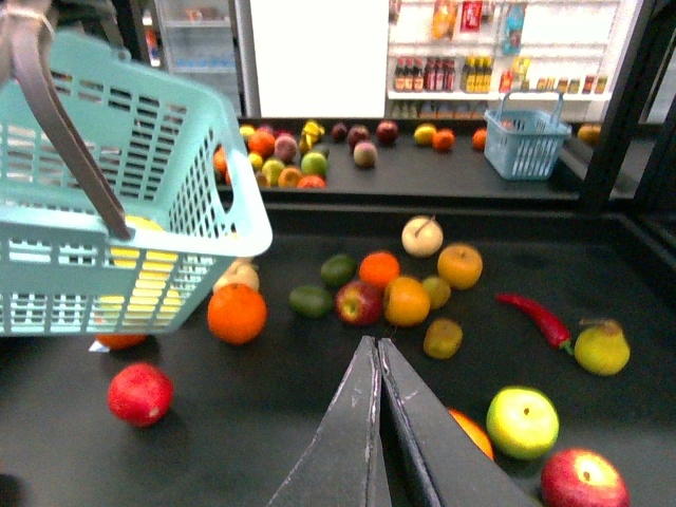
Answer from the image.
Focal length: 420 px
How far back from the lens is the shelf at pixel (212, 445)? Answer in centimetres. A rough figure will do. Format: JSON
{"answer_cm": 55}

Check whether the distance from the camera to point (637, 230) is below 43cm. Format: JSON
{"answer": false}

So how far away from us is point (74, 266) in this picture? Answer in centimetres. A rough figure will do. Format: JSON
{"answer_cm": 32}

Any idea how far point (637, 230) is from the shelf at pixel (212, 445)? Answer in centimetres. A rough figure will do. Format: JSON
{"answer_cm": 95}

